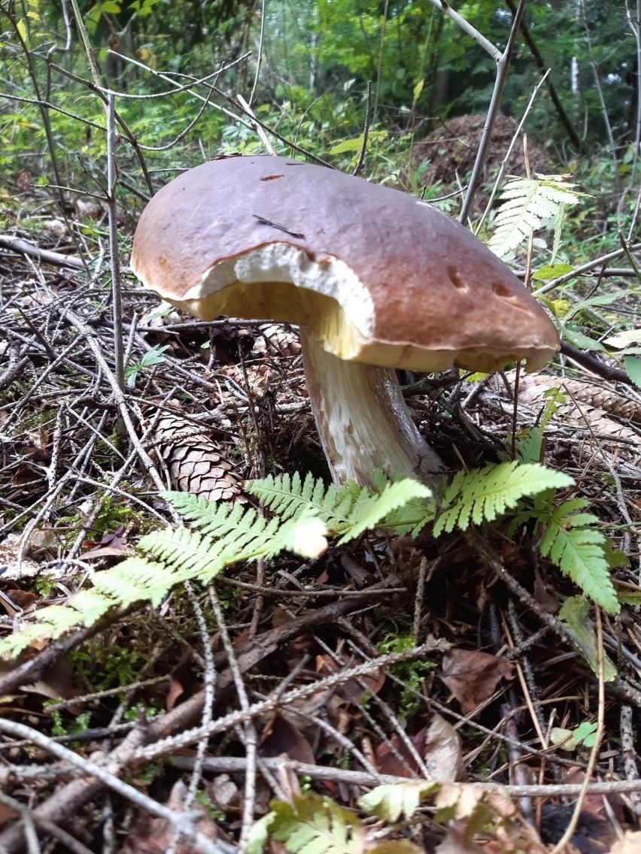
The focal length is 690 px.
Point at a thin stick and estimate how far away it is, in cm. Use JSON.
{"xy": [114, 236], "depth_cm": 37.2}
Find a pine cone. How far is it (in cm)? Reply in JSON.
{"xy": [194, 458], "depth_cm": 37.1}
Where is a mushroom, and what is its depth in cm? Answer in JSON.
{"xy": [343, 291], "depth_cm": 24.6}
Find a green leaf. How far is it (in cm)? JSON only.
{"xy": [492, 493], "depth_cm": 26.4}
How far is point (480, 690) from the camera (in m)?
0.265
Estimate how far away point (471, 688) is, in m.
0.264
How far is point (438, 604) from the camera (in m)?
0.301
